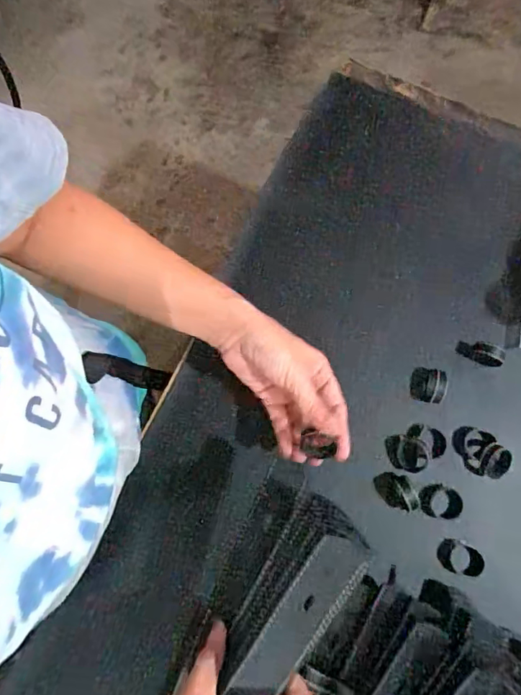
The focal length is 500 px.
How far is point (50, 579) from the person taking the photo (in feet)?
1.088

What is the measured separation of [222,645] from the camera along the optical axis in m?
0.376

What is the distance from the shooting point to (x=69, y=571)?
346 mm

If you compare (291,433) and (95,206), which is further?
(291,433)

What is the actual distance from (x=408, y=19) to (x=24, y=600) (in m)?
1.780

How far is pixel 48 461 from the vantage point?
0.297 meters

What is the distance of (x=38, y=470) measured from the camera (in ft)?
0.958

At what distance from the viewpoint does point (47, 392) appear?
280 millimetres

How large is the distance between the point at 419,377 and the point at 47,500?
0.368m

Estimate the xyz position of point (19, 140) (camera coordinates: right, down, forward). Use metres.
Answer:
(-0.138, -0.119, 0.277)

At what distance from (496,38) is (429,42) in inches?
8.53

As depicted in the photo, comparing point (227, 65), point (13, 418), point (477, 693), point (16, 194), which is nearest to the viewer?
point (13, 418)

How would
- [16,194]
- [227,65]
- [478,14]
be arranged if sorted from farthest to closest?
[478,14], [227,65], [16,194]

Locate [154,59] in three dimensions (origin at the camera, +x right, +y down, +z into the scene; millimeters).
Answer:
(-108, -294, 488)

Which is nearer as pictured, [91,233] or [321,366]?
[91,233]

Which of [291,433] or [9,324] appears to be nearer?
[9,324]

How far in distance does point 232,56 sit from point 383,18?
1300mm

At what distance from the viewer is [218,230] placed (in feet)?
1.888

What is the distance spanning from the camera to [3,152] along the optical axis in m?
0.273

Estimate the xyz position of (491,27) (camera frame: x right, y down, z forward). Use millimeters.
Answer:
(737, -1020, 1531)

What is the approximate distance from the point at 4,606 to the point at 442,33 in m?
1.831

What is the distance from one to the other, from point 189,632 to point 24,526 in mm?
231

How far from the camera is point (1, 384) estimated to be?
9.89 inches
